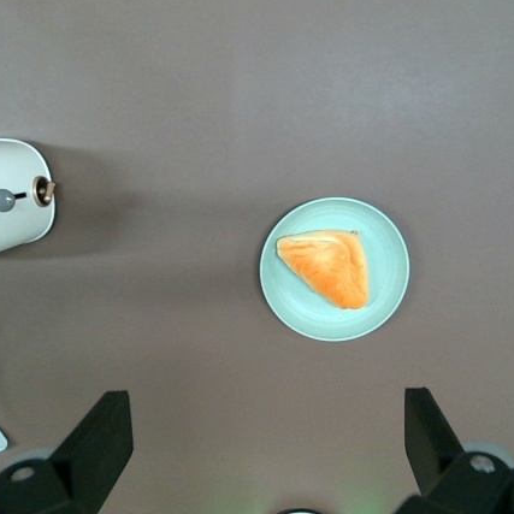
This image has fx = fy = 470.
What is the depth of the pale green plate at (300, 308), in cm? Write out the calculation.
Real size ≈ 20.1 cm
Edges: (260, 269), (408, 269)
Apparent size = 408 - 260 = 148 px
Depth = focal length * real size / apparent size = 470 * 20.1 / 148 = 63.8 cm
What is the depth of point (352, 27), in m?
0.588
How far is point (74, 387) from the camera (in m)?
0.671
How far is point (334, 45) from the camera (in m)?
0.591
